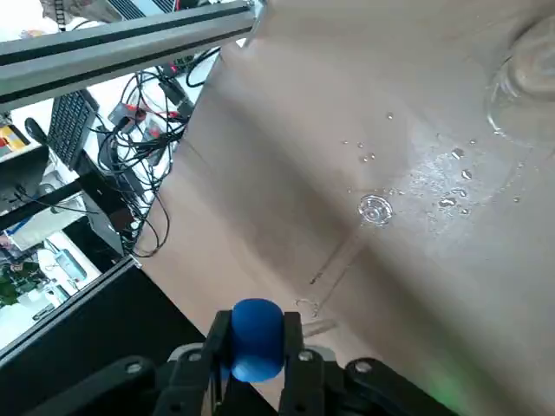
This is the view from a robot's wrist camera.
> Depth reading at point (x=211, y=139) in meters?
0.720m
> What's the z-distance of point (x=533, y=253) from the camera in meters?
0.466m
> Distance from camera to point (x=529, y=164): does it exceed 0.28m?
yes
> Give me the depth of point (x=36, y=361). [meters]
1.108m
> Range to point (x=62, y=48) in meters?
0.311m
